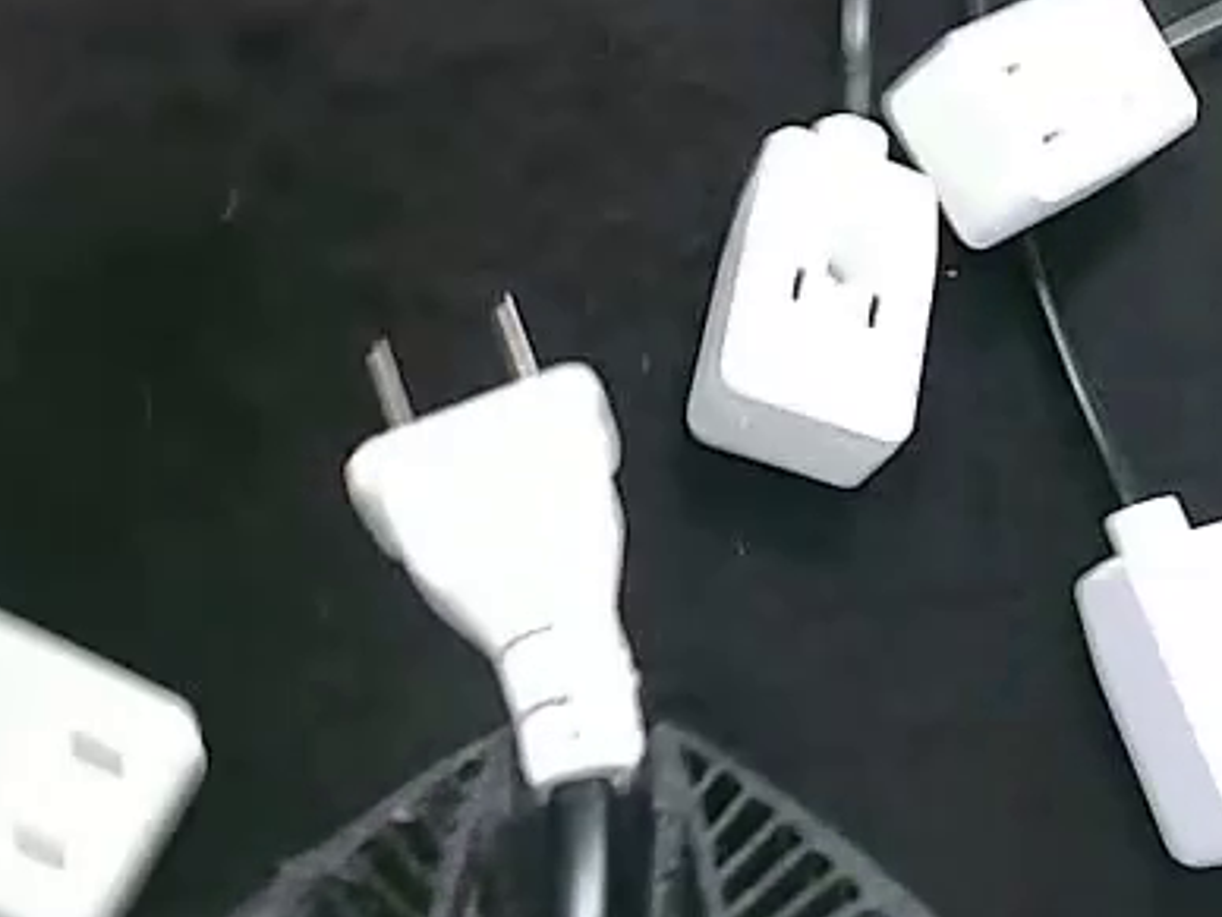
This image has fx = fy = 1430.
I'm wondering whether the white socket is less wide than 55 millimeters. -> Yes
Find the depth of the white two-prong plug. -> 122 millimeters
Give an estimate of the distance between the white socket at (817, 297) and the white two-prong plug at (499, 508). -> 90 millimeters
